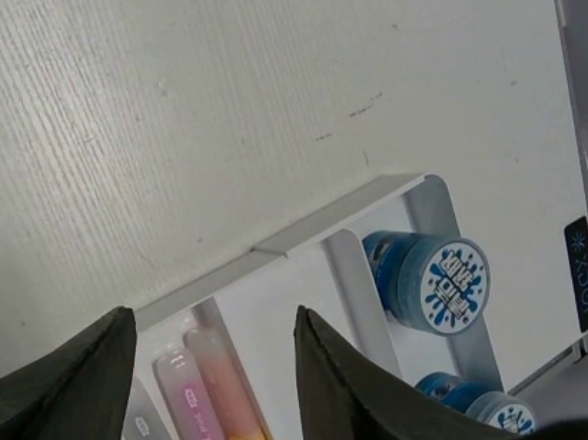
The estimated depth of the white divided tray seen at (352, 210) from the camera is 36.5cm.
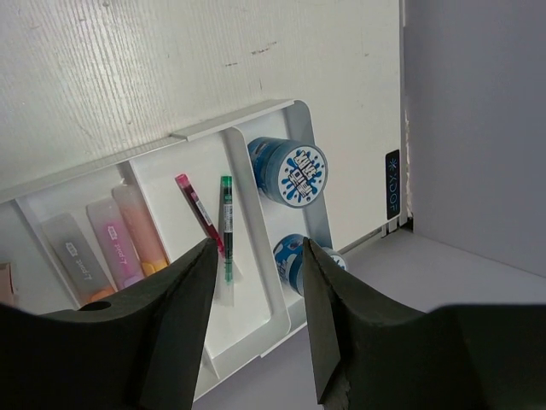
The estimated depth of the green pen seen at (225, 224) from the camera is 35.5cm.
